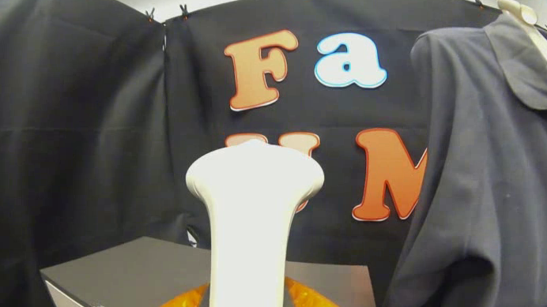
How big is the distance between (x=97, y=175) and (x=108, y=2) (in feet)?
2.82

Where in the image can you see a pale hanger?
(530, 25)

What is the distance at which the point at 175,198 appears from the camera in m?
1.07

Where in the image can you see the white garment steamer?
[250,262]

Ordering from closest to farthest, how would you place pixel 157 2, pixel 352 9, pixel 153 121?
1. pixel 352 9
2. pixel 153 121
3. pixel 157 2

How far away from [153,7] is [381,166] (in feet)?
4.99

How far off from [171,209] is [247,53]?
0.83 metres

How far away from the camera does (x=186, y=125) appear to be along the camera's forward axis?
3.586 feet

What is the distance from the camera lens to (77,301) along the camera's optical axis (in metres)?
0.23

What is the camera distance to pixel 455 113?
19.5cm

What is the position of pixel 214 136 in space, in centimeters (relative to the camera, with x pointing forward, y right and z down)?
(105.3, -24.2, -8.5)

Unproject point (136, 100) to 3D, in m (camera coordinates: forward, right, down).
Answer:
(0.929, -0.547, -0.261)

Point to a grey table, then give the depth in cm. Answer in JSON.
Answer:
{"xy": [143, 268], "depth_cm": 37.3}

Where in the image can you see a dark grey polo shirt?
(510, 197)

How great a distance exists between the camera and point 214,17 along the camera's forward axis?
42.14 inches

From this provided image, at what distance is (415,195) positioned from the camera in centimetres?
72.4

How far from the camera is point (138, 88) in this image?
947 millimetres

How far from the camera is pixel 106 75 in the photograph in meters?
0.78

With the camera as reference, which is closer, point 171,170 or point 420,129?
point 420,129

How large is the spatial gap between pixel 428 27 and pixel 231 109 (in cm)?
89.9

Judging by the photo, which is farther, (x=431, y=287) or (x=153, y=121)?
(x=153, y=121)
